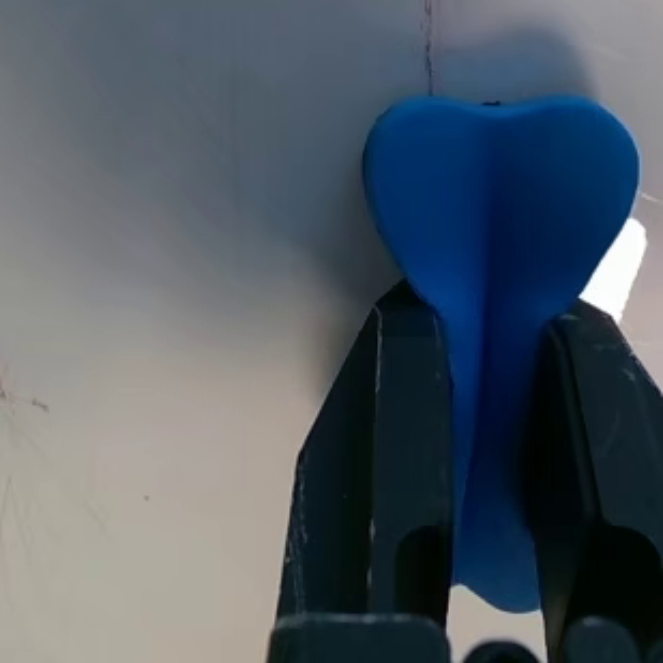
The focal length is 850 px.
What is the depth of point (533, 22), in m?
0.125
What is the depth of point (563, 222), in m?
0.106
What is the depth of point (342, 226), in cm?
13.3
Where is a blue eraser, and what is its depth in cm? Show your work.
Position in the image: (501, 198)
Opposite edges: (501, 104), (501, 606)
Size in the image = 606 - 104 = 502 px
True size: about 6.8 cm
Depth = focal length * true size / size in the image = 850 * 6.8 / 502 = 11.5 cm
